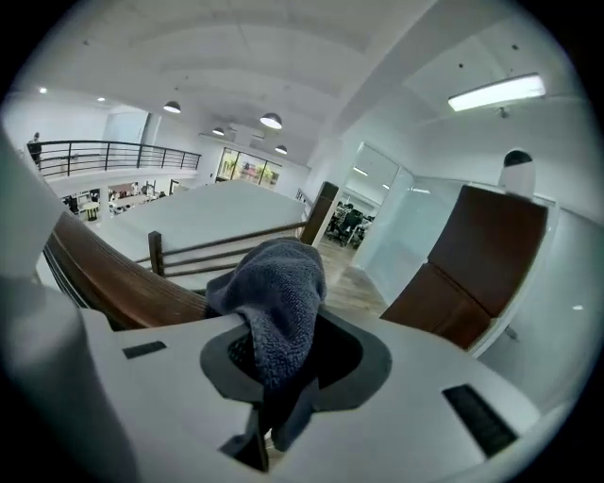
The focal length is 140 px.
Input: In this image, is the cloth near (276, 288) over 0.1 feet away from the camera? (yes/no)
Output: yes
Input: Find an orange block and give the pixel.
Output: no orange block visible
